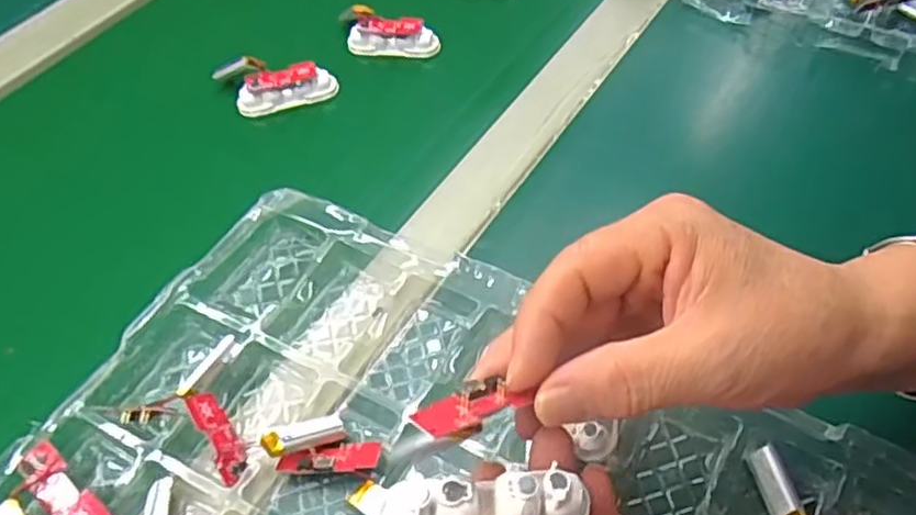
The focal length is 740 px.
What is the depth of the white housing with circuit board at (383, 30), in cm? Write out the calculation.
Edge pixels: (346, 37), (441, 42)
Real span ~ 6.4 cm
Span in the image = sqrt((441 - 346)**2 + (42 - 37)**2) = 95 px
Depth = focal length * real span / span in the image = 740 * 6.4 / 95 = 49.9 cm
